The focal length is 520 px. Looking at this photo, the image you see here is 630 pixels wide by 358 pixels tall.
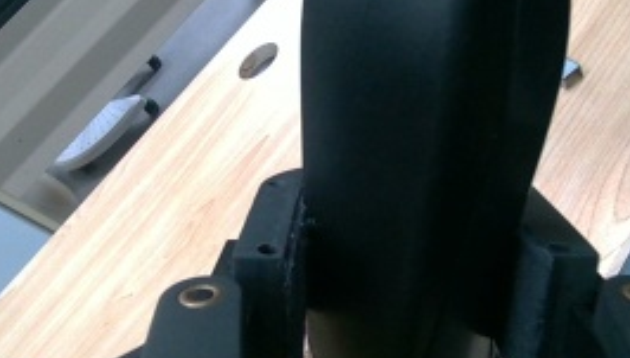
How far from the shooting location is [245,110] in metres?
0.489

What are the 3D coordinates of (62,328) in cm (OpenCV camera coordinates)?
(-21.5, 12.8, 44.7)

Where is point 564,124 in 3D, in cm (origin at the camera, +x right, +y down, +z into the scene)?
(14.3, -3.1, 28.7)

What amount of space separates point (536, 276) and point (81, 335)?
0.432 m

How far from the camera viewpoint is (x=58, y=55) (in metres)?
1.362

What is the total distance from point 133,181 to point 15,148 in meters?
1.040

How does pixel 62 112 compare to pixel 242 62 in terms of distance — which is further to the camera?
pixel 62 112

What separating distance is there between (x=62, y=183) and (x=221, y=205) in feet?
5.870

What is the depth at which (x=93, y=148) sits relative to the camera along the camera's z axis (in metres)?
1.896

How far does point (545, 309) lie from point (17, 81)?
1496 millimetres

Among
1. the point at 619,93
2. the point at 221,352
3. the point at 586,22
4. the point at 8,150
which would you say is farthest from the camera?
the point at 8,150

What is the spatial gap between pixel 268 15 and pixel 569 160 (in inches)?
15.68

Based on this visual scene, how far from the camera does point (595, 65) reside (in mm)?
298

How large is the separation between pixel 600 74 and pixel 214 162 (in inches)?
12.31

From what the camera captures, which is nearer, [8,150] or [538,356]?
[538,356]

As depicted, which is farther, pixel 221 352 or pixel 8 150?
pixel 8 150

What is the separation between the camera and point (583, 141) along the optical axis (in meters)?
0.274

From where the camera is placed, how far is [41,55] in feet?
4.382

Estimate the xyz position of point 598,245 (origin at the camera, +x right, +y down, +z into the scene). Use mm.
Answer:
(135, 32, 239)

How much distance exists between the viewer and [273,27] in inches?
21.85

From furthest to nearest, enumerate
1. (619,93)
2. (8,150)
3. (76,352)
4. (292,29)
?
(8,150), (292,29), (76,352), (619,93)

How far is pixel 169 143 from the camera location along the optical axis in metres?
0.531

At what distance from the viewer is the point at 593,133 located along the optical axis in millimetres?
274
